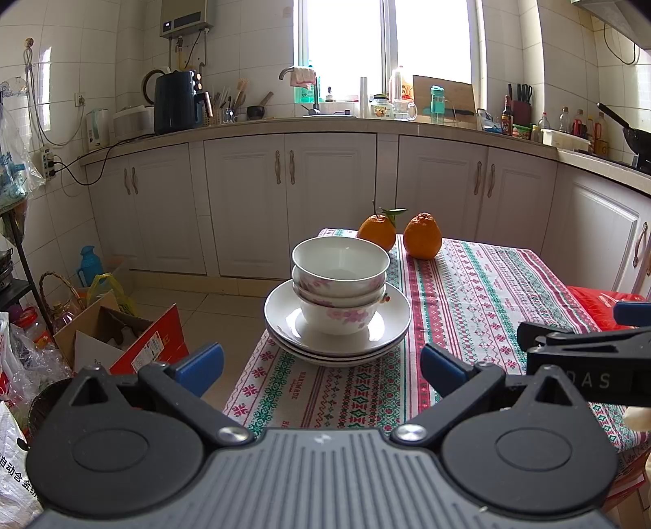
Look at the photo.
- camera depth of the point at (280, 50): 1.4 meters
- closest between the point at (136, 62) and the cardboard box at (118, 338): the cardboard box at (118, 338)
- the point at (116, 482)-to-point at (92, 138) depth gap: 1.2 meters
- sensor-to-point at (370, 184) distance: 1.2 meters
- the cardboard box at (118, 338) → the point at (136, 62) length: 1.7 meters
